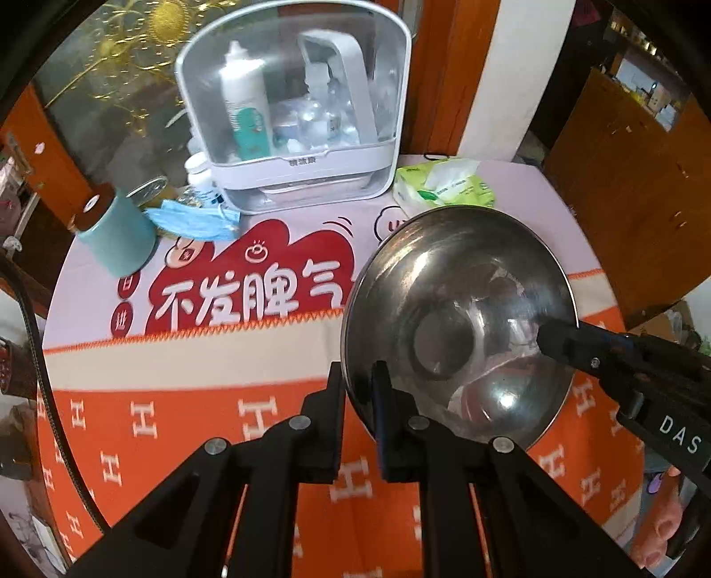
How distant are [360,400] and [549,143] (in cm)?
284.1

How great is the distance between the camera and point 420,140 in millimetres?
445

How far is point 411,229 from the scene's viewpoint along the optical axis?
12.2 cm

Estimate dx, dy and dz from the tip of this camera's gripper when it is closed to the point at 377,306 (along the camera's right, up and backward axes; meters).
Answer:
(0.012, 0.032, -0.001)

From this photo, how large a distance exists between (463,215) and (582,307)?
1.288 ft

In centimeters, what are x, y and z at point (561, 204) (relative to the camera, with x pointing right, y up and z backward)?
(44.8, 20.9, -43.8)

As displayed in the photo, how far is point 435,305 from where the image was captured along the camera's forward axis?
155mm

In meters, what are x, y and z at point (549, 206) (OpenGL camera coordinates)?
(0.399, 0.192, -0.429)

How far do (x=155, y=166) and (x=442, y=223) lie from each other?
0.593 meters

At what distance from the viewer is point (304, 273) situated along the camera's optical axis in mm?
347

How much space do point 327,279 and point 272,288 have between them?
72 millimetres

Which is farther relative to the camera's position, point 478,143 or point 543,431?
point 478,143

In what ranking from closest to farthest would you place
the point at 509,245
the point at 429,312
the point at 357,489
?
the point at 509,245, the point at 429,312, the point at 357,489

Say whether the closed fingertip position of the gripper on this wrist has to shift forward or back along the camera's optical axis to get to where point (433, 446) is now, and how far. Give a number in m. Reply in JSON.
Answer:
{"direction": "back", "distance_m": 0.063}

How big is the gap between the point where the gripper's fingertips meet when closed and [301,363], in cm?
18.2

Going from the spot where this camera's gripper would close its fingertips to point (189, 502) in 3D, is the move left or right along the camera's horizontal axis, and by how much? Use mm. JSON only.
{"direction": "left", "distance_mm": 44}

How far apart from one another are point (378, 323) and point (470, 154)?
523mm

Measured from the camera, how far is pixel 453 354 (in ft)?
0.509

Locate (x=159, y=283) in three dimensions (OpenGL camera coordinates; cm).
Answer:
(-29.3, 2.6, -33.7)

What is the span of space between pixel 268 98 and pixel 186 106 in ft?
0.348

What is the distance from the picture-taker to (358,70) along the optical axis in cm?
20.9

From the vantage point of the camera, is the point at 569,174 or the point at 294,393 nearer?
the point at 294,393

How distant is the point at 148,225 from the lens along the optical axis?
1.108 ft

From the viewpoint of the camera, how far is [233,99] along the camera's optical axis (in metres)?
0.233

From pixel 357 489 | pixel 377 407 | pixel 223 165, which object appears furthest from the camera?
pixel 223 165

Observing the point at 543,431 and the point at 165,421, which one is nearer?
the point at 543,431

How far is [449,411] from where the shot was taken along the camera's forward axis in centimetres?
13.7
